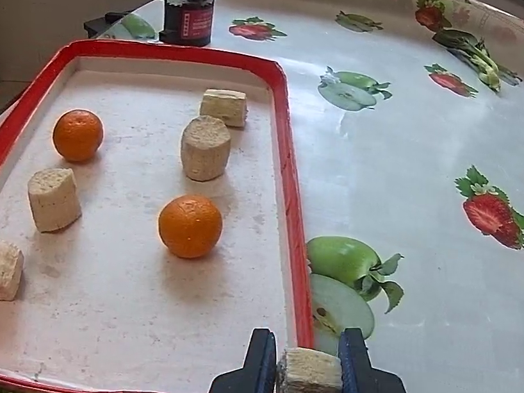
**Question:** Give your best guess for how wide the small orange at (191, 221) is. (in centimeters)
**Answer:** Roughly 3.4 centimeters.

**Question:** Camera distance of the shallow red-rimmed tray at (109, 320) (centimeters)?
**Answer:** Its depth is about 17.9 centimeters.

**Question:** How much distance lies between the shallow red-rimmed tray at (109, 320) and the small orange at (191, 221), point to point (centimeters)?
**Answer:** Estimated: 6.7 centimeters.

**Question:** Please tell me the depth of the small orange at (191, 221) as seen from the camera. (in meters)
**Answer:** Maybe 0.197 meters.

